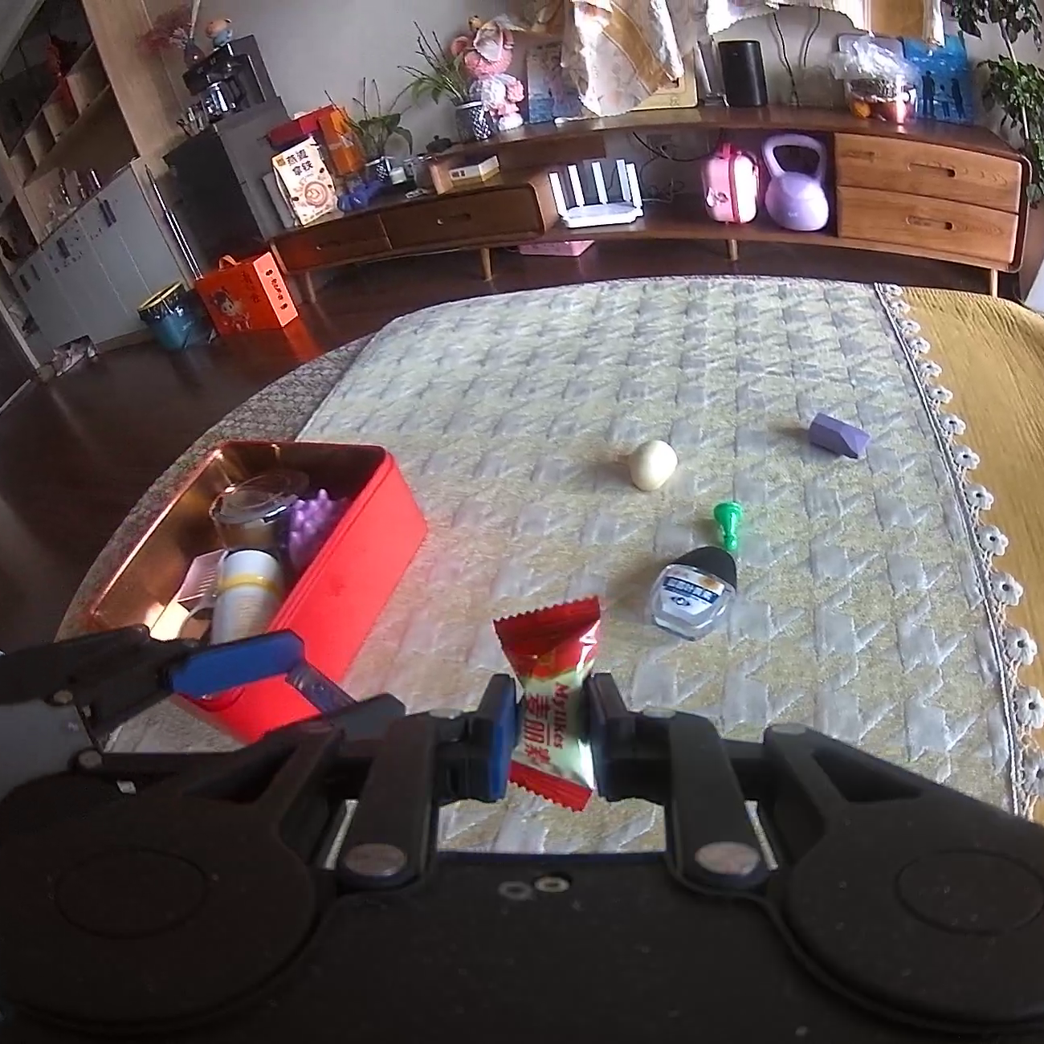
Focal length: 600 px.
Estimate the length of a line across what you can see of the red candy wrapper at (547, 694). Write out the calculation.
Real size ≈ 4.9 cm
Opposite edges: (547, 608), (547, 799)
Size in pixels = 799 − 608 = 191 px
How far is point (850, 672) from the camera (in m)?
0.251
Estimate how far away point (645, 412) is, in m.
0.410
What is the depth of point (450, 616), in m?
0.328
